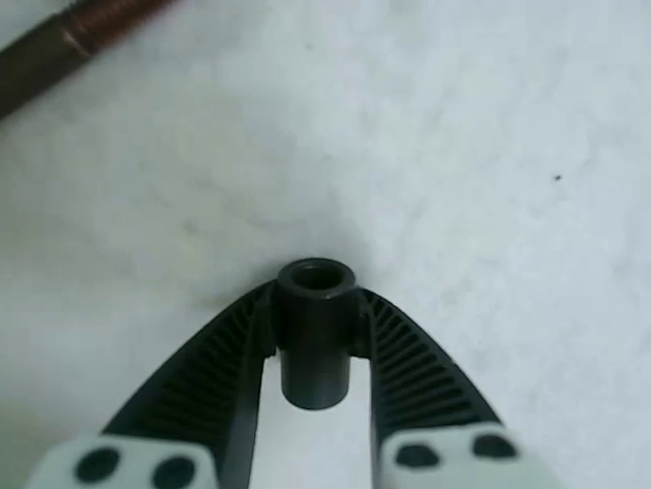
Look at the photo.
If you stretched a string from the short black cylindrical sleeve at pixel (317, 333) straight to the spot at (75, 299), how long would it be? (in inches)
2.6 inches or so.
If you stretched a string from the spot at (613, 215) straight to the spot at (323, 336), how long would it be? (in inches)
3.3 inches or so.
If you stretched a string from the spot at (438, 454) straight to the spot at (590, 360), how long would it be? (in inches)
3.5 inches or so.
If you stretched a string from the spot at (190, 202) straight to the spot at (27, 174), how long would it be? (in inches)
1.5 inches or so.
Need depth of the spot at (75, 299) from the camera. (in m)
0.126 meters or so.
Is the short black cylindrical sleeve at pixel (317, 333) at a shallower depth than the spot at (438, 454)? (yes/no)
No.
